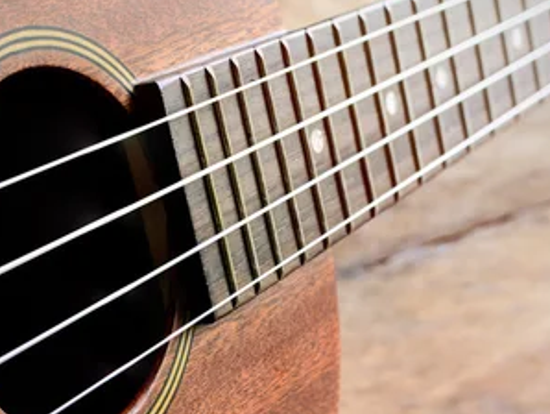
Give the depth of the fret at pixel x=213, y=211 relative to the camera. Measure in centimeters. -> The fret at pixel x=213, y=211 sits about 31.6 cm away.
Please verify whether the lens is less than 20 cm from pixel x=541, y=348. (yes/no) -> no
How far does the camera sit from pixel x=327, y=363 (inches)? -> About 13.9 in from the camera.
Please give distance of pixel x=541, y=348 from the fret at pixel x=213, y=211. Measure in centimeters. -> approx 13.5 cm
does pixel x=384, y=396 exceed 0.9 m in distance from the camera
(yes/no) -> no
